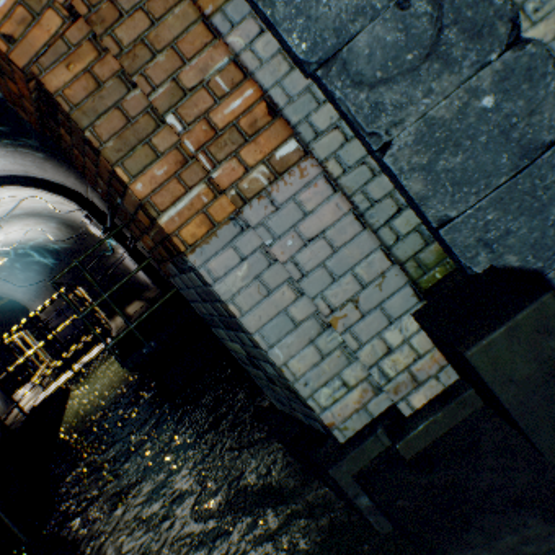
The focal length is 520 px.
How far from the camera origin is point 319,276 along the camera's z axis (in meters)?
2.13

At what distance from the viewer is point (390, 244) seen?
225 centimetres

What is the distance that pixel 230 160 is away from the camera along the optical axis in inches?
79.3

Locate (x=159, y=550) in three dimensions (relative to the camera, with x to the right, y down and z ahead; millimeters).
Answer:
(-914, 2049, 3974)

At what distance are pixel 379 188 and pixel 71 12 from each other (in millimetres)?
1414

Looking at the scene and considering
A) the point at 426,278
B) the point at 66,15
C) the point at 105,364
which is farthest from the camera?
the point at 105,364

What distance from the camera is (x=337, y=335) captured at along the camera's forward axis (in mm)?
2343

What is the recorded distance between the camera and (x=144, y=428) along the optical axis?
22.8 ft

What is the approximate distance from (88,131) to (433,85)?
4.45 ft

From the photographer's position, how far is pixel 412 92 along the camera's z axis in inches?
76.4

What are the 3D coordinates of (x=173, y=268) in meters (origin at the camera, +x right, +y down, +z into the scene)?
(-0.55, -0.05, 2.66)

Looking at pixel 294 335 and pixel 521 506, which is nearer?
pixel 521 506

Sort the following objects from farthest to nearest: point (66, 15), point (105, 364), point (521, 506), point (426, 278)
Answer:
point (105, 364), point (426, 278), point (66, 15), point (521, 506)

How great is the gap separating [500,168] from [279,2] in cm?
101

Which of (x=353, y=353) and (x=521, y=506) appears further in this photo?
(x=353, y=353)

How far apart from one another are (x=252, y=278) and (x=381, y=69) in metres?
0.96

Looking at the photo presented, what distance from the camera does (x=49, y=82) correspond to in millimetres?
2023

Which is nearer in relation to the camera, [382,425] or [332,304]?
[332,304]

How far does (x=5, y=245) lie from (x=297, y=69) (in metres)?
15.9

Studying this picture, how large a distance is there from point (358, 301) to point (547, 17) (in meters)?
1.30

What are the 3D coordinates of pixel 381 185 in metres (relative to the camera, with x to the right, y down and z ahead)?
(0.41, -0.39, 2.20)

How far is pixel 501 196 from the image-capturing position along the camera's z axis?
6.69 ft

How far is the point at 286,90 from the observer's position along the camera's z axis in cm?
210
